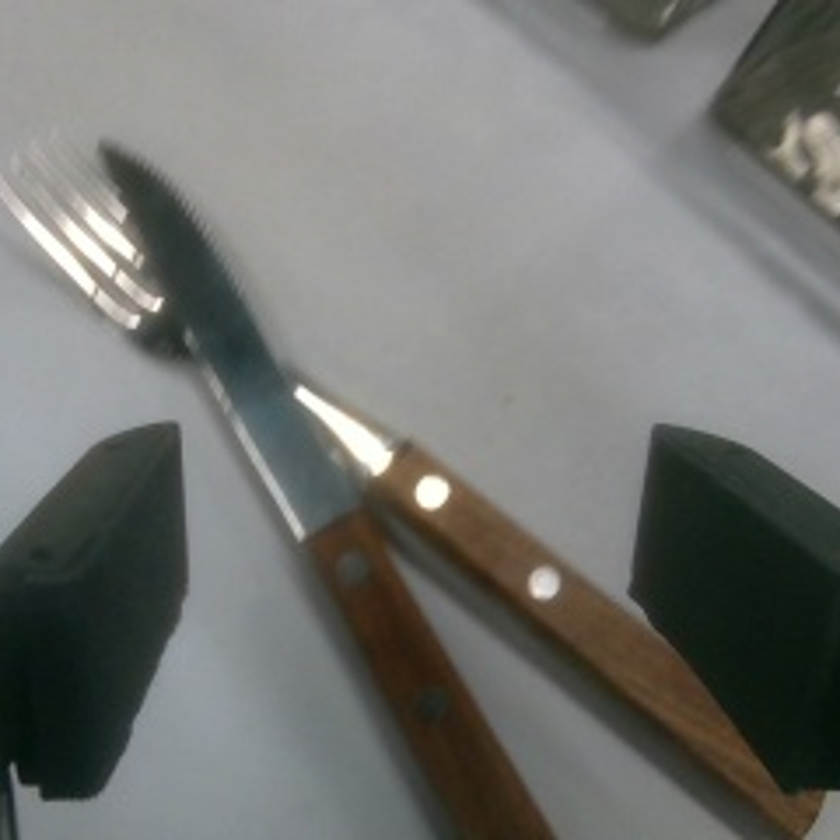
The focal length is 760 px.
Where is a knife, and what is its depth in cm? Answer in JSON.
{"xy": [460, 754], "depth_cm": 13.2}
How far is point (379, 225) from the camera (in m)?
0.188
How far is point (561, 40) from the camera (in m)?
0.218
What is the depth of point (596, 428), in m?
0.171
